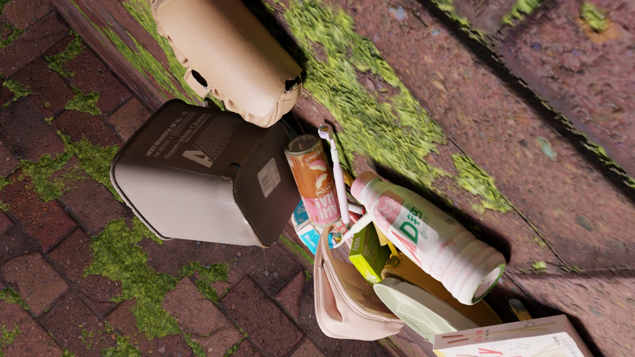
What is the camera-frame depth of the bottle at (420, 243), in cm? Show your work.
Edges: (358, 176), (493, 287)
Real size parallel to the image plane: about 20.3 cm
Size in pixels = sqrt((493 - 358)^2 + (287 - 176)^2) = 175 px
Focal length: about 460 px
Depth = focal length * real size / size in pixels = 460 * 20.3 / 175 = 53.4 cm
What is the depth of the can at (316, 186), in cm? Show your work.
Edges: (298, 135), (330, 225)
Real size parallel to the image plane: about 14.8 cm
Size in pixels = sqrt((330 - 298)^2 + (225 - 135)^2) = 96 px
Depth = focal length * real size / size in pixels = 460 * 14.8 / 96 = 70.9 cm
